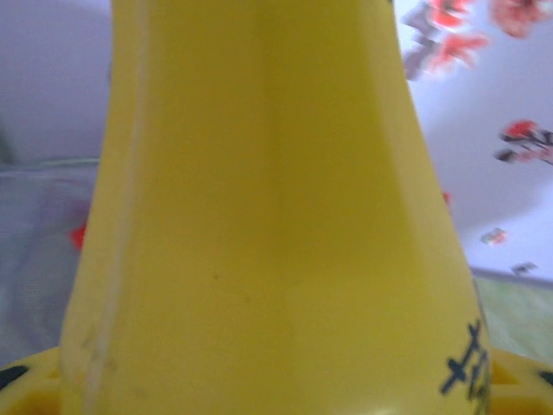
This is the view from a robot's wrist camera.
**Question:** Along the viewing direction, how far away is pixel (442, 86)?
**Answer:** About 36.0 centimeters from the camera.

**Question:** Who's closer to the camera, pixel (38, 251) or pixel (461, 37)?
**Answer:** That's pixel (38, 251).

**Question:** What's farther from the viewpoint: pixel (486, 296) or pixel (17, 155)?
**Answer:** My answer is pixel (486, 296).

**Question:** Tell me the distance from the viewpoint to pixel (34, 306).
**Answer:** It's 30.6 centimeters away.

